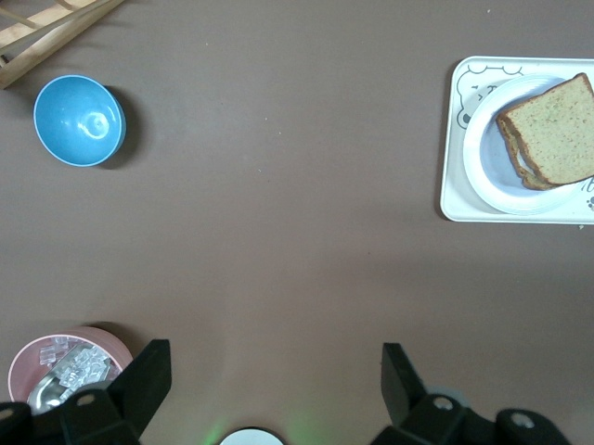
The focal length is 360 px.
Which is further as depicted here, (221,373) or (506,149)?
(221,373)

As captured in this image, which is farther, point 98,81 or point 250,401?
point 250,401

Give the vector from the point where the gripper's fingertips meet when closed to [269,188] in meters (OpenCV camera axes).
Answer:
(-0.041, -0.127, 0.451)

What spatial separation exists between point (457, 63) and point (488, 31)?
6.7 cm

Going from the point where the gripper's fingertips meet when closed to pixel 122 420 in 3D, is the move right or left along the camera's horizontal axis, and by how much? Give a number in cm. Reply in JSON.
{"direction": "left", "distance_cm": 3.6}

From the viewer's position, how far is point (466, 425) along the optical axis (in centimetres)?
10.0

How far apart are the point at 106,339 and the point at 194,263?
198 millimetres

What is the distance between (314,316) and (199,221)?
26.8cm

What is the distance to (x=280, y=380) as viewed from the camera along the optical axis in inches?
26.78

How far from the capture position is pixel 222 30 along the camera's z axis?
0.569 meters

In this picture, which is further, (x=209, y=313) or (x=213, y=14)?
(x=209, y=313)

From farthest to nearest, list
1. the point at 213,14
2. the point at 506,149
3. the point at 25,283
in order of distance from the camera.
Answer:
the point at 25,283, the point at 506,149, the point at 213,14

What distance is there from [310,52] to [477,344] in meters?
0.599

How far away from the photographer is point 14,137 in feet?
1.966

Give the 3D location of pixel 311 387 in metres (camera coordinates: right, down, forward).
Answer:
(0.022, 0.308, 0.683)

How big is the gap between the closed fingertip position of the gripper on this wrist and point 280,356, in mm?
539

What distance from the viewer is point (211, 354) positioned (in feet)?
2.201

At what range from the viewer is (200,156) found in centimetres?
60.5

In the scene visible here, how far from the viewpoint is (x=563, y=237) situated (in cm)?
63.1

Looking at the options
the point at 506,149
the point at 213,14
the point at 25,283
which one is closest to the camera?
the point at 213,14

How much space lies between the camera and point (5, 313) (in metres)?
0.656

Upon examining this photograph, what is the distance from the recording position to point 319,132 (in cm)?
59.8

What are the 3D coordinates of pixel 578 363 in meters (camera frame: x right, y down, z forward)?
(0.527, 0.260, 0.675)

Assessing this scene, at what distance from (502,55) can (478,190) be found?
8.68 inches

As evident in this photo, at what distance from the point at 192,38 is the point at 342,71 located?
0.805 feet

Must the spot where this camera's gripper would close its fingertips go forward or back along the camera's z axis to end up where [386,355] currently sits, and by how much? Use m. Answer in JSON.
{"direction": "back", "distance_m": 0.025}

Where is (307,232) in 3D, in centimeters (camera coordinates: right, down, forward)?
(1.3, 1.0, 62.9)
